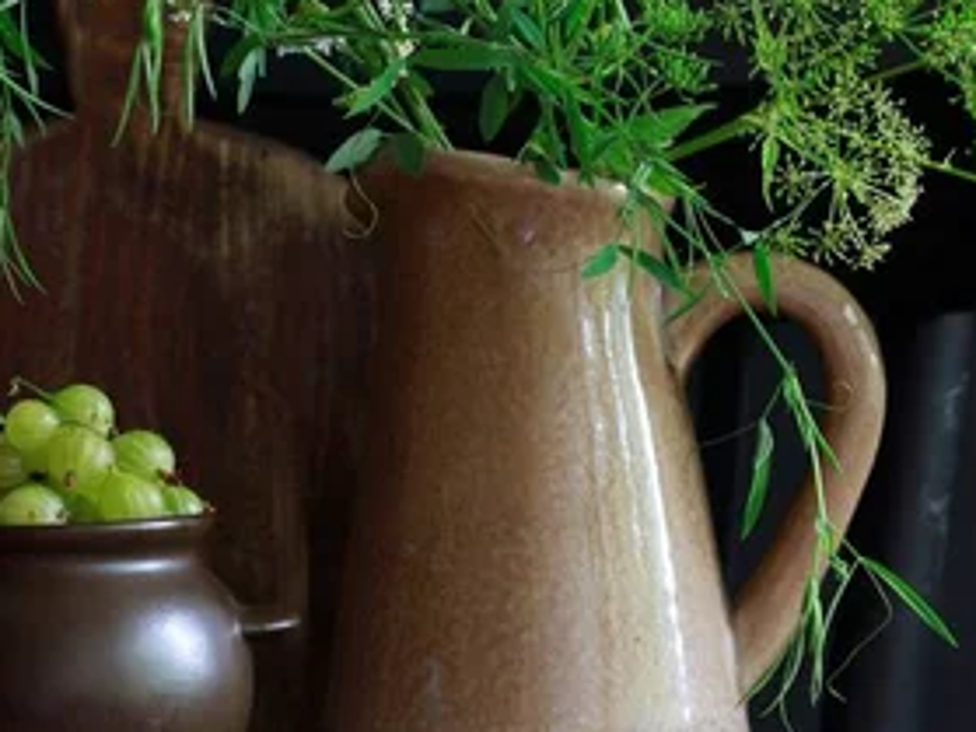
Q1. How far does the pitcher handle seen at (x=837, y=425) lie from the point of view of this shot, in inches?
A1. 54.5 in.

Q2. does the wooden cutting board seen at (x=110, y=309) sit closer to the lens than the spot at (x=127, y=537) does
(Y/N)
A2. N

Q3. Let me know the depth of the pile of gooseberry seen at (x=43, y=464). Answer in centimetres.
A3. It's 129.0 cm away.

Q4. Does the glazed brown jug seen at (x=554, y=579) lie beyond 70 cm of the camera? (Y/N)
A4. Y

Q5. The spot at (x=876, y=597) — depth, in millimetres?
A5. The spot at (x=876, y=597) sits about 1488 mm away.

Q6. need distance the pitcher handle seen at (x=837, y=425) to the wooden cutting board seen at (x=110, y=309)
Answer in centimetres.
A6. Somewhere around 24.6 cm.

